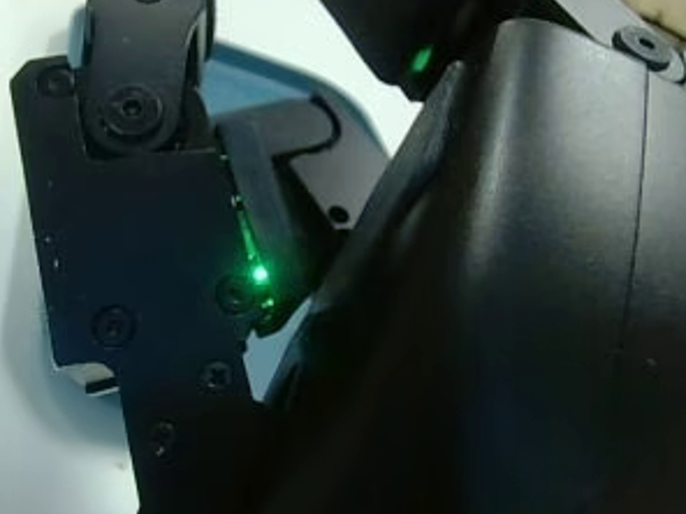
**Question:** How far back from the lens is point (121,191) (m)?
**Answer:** 0.075 meters

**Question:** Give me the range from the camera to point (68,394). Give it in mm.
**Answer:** 204 millimeters

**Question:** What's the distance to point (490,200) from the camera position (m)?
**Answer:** 0.062 meters

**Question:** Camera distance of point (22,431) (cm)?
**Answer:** 19.0 centimeters

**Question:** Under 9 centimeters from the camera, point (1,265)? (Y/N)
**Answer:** N

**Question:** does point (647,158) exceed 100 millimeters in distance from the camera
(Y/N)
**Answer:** N

